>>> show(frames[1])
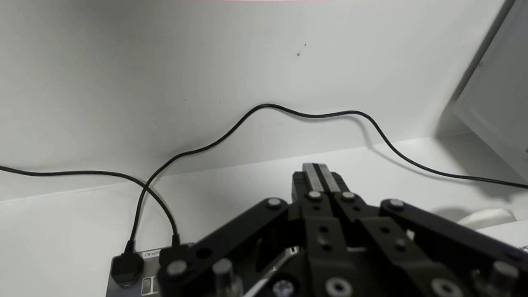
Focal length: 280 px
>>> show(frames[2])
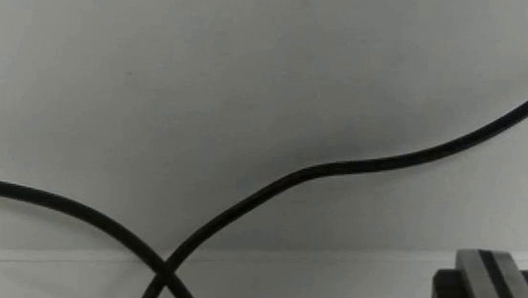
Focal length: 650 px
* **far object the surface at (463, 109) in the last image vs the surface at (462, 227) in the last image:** surface at (462, 227) in the last image
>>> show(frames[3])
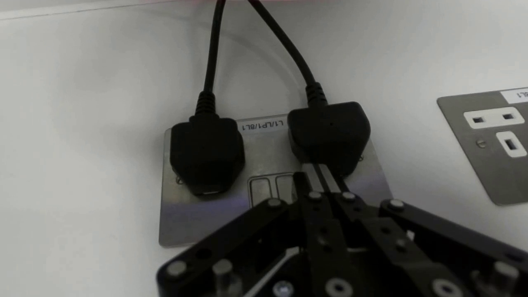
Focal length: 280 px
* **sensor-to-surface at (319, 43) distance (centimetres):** 25.2
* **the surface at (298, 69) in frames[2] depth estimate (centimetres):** 31.3
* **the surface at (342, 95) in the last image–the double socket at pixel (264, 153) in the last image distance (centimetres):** 8.0
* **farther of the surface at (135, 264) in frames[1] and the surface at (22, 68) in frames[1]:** surface at (135, 264) in frames[1]
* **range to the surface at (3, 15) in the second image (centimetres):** 30.4
